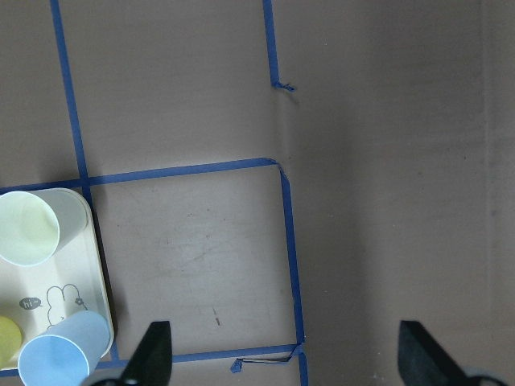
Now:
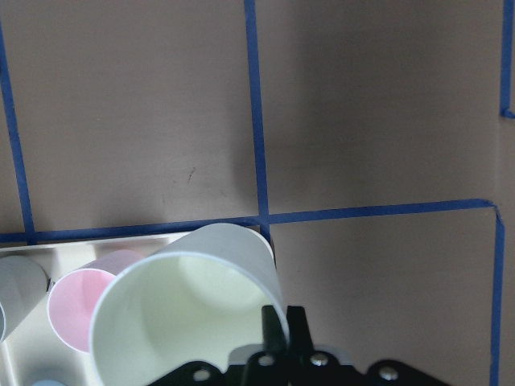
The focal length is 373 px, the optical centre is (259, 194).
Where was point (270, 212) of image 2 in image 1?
[88, 175]
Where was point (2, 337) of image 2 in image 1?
out of view
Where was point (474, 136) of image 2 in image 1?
[251, 104]
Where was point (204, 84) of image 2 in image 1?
[24, 70]
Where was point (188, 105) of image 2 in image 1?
[13, 88]
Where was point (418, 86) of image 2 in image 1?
[199, 64]
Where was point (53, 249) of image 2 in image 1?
out of view
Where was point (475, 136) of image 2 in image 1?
[252, 104]
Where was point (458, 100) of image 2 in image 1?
[234, 75]
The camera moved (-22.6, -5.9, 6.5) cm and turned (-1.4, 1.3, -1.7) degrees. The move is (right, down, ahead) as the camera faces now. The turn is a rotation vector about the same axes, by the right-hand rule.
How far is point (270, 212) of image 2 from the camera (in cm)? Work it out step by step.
Same point in image 1: (88, 175)
Lens distortion: small
With the camera's turn undone = (88, 175) rotated by (1.4, -1.3, 1.7) degrees = (78, 160)
Disparity in x = 78 - 270 = -192 px
Pixels from centre = 78 - 259 = -181 px
Depth = (focal length * move right - pixels from centre * move ahead) / disparity = (373 * (-22.6) - (-181) * 6.5) / (-192) = (-8429.8 - (-1176.5)) / (-192) = -7253.3 / (-192) = 37.8 cm
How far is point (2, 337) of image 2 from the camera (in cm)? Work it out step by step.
Same point in image 1: out of view, so can't triangulate
Depth: about 31.6 cm
